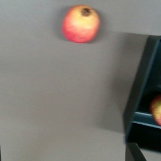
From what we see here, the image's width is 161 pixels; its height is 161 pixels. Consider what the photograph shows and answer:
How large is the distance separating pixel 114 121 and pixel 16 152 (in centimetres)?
29.2

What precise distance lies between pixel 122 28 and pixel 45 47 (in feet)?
0.61

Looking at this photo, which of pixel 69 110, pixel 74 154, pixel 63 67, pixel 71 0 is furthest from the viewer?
pixel 74 154

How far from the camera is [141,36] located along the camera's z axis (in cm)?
48.4

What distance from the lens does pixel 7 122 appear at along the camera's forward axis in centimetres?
57.2

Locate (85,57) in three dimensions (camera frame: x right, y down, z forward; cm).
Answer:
(1.1, -5.4, 50.6)

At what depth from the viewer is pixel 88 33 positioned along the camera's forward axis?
1.381 feet

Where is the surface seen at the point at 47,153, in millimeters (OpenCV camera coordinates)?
(-91, 203, 595)

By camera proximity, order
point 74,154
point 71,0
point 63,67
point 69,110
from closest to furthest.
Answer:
point 71,0, point 63,67, point 69,110, point 74,154

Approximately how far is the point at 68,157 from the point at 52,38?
0.33 meters

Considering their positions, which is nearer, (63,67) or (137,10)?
(137,10)

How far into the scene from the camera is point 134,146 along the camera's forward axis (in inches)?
5.61

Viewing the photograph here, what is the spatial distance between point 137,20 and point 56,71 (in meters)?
0.22

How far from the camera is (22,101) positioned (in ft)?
1.80

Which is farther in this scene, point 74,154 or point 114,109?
point 74,154

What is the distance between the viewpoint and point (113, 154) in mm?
585

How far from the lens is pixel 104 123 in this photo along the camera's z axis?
55.7 centimetres

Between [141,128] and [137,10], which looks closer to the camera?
[137,10]

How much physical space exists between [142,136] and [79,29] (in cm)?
29.0

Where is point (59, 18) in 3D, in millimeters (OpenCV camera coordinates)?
(-47, -141, 481)

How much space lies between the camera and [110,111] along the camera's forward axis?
0.55 meters

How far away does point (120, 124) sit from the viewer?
1.827 ft

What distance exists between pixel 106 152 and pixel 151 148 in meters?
0.15
